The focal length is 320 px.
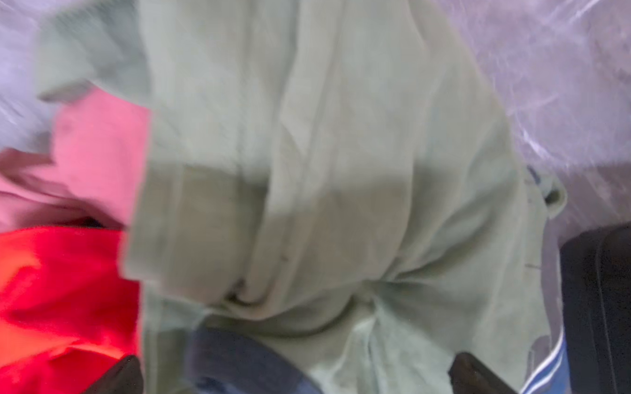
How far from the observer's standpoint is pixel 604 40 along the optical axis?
0.302 m

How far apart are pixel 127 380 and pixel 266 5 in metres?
0.118

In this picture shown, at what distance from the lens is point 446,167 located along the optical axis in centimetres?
12.0

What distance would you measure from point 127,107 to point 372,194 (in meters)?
0.109

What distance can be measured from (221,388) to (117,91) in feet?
0.402

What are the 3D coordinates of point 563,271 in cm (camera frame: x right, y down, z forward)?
(17.5, 4.9, 23.7)

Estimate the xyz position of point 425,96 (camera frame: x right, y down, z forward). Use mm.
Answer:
(38, -33, 112)

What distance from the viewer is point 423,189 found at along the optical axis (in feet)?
0.391

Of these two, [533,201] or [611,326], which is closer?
[533,201]

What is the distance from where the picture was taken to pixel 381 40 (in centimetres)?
10.8

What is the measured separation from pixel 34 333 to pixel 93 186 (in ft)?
0.195

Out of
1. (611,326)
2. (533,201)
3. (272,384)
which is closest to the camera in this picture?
(272,384)

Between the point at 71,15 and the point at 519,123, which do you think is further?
the point at 519,123

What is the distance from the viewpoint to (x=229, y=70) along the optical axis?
10.1 cm

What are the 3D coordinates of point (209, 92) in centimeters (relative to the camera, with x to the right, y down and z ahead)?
(-3.6, -3.3, 10.3)

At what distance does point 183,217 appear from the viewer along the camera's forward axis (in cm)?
9.3

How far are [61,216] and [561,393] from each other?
0.804 ft

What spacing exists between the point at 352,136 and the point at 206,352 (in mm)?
88

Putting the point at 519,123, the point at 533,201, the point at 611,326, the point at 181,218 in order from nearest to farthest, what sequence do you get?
1. the point at 181,218
2. the point at 533,201
3. the point at 611,326
4. the point at 519,123

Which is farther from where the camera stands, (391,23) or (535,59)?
(535,59)

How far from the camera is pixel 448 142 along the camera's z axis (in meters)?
0.118

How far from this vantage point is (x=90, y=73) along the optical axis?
121 millimetres

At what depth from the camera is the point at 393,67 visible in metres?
0.108
